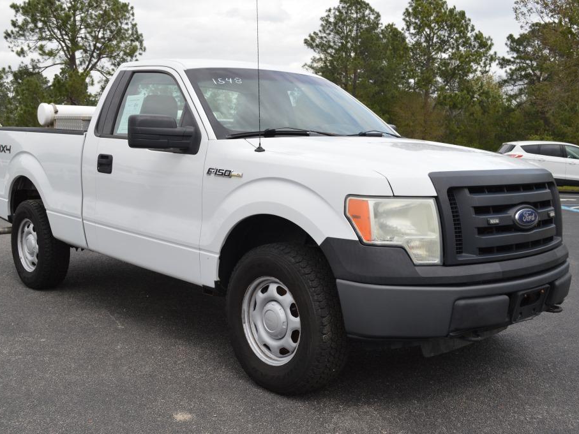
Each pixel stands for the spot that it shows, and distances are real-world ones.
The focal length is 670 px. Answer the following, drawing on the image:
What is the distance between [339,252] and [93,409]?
1543mm

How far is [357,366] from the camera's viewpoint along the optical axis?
4.32m

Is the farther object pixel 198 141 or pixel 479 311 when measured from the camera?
pixel 198 141

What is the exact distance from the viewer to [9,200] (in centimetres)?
632

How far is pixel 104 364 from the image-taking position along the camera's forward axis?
4.22 m

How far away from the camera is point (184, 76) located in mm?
4579

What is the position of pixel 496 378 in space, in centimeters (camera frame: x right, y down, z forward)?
(126, 98, 412)

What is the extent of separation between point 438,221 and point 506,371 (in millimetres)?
1464

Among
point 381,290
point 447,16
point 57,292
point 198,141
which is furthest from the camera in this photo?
point 447,16

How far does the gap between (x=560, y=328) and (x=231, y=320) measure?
9.04 feet

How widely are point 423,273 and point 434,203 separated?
1.15 feet

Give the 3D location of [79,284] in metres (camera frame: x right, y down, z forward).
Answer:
(-2.01, 0.65, 6.43)

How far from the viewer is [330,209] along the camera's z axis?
3443 millimetres

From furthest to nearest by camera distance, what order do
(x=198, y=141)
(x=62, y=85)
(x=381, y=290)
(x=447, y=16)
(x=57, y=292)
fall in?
(x=447, y=16) → (x=62, y=85) → (x=57, y=292) → (x=198, y=141) → (x=381, y=290)

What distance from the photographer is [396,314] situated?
331cm

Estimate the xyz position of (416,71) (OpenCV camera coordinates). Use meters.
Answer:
(9.21, -10.53, 49.06)

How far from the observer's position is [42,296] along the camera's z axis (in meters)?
5.94

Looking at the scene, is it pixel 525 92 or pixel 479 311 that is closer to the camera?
pixel 479 311

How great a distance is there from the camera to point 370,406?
12.0ft

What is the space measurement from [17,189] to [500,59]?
56311mm

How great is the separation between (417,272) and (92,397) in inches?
74.5

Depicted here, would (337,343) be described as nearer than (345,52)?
Yes

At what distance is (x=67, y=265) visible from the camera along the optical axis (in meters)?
6.06
